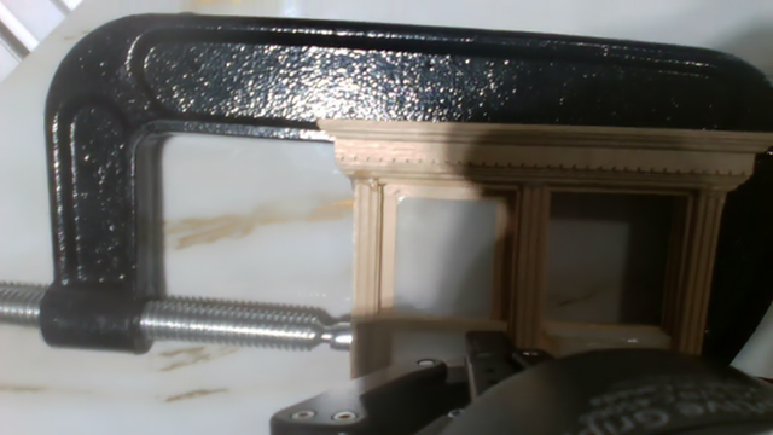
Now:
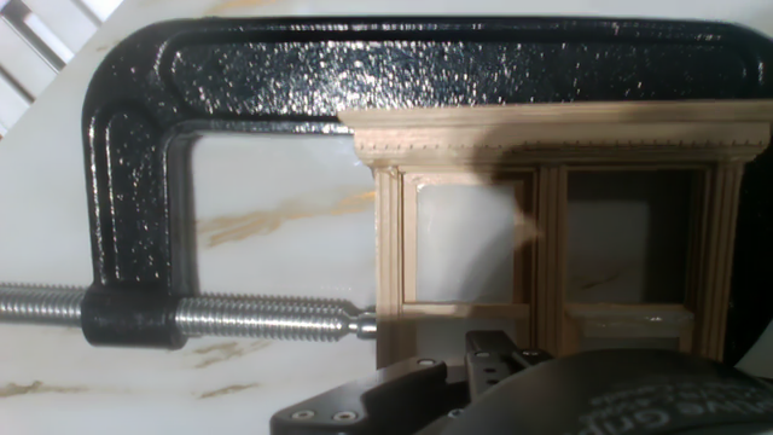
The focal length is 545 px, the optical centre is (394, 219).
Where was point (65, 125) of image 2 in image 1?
[28, 116]
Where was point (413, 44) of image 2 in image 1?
[399, 54]
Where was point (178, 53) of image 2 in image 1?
[151, 49]
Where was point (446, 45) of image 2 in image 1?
[432, 57]
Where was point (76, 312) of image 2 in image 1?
[34, 312]
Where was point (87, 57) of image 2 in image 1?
[53, 46]
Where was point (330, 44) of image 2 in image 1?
[312, 48]
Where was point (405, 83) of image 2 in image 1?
[388, 94]
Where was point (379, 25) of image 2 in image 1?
[365, 33]
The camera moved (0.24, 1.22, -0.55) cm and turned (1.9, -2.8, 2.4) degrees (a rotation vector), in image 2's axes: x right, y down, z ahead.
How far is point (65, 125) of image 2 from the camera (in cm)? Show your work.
Same point in image 1: (28, 116)
Lens distortion: small
Corrected for the turn = (28, 116) rotated by (-1.9, 2.8, -2.4) degrees = (64, 152)
Parallax in y = 152 - 125 = 27 px
Pixels from centre = 152 - 219 = -67 px
Depth = (focal length * move down - pixels from centre * move ahead) / parallax = (545 * 1.22 - (-67) * (-0.55)) / 27 = (664.9 - 36.85) / 27 = 628.05 / 27 = 23.3 cm
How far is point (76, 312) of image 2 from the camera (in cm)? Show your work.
Same point in image 1: (34, 312)
Lens distortion: small
Corrected for the turn = (34, 312) rotated by (-1.9, 2.8, -2.4) degrees = (73, 342)
Parallax in y = 342 - 312 = 30 px
Pixels from centre = 342 - 219 = 123 px
Depth = (focal length * move down - pixels from centre * move ahead) / parallax = (545 * 1.22 - 123 * (-0.55)) / 30 = (664.9 - (-67.65)) / 30 = 732.55 / 30 = 24.4 cm
